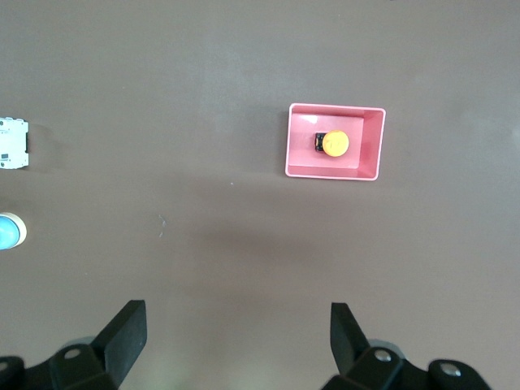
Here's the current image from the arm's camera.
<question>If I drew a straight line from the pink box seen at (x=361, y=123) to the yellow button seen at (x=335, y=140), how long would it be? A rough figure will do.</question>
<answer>10cm</answer>
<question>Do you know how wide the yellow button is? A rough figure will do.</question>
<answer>4cm</answer>
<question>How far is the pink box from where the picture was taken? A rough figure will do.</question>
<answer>53cm</answer>
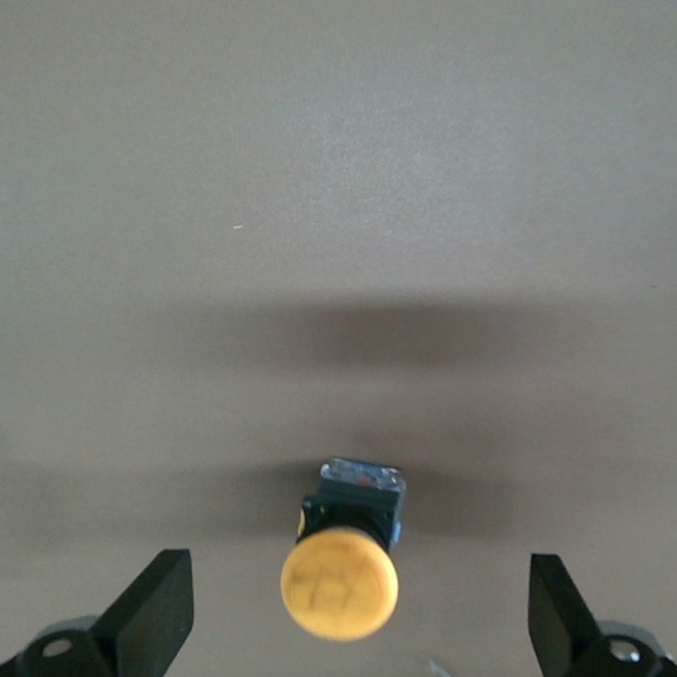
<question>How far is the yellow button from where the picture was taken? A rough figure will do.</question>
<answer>19cm</answer>
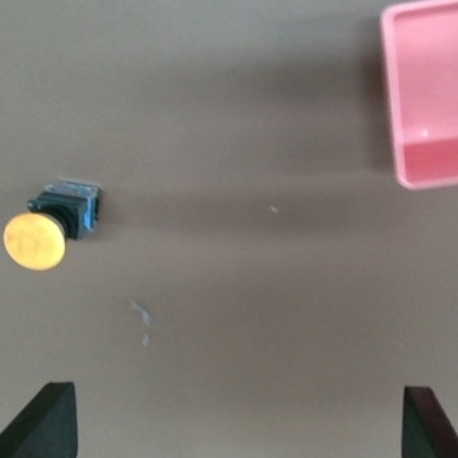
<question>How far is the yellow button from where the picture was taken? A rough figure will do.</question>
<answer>35cm</answer>
